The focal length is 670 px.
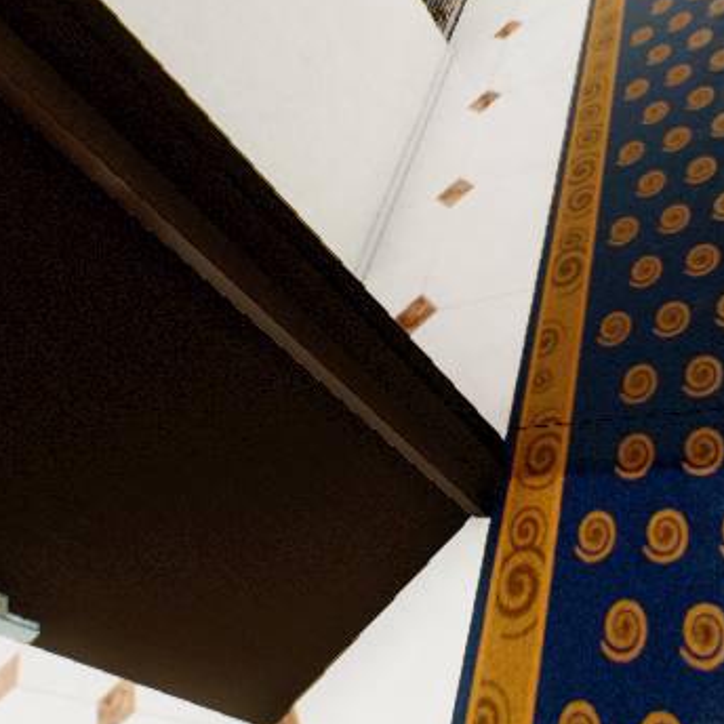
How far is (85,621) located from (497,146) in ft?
8.33

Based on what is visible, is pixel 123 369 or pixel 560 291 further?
pixel 560 291

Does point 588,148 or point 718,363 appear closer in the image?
point 718,363

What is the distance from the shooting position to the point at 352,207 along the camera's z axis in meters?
3.15

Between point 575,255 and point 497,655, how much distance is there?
136cm

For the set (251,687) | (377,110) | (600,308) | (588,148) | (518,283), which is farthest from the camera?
(377,110)

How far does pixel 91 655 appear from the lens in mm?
1642

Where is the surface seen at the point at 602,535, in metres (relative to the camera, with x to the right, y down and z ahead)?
(0.62, 0.44, 1.68)

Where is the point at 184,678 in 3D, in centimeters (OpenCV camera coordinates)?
(-41, 76, 178)

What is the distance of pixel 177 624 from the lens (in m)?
1.70

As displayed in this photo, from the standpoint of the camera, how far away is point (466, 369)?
236 centimetres

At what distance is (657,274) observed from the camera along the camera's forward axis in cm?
205

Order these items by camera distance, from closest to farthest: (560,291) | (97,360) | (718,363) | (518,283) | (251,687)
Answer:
1. (97,360)
2. (718,363)
3. (251,687)
4. (560,291)
5. (518,283)

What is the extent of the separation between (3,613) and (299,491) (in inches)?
23.8

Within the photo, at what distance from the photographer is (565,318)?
2191mm

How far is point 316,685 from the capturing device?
1.99 metres

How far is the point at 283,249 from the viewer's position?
4.57 ft

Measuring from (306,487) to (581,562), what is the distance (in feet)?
2.34

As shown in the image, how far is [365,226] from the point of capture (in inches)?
126

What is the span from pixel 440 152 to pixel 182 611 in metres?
2.55

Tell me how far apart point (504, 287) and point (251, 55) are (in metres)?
1.42

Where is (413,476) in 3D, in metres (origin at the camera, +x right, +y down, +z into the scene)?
(0.15, 0.30, 1.81)

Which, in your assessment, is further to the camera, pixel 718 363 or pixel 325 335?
pixel 718 363
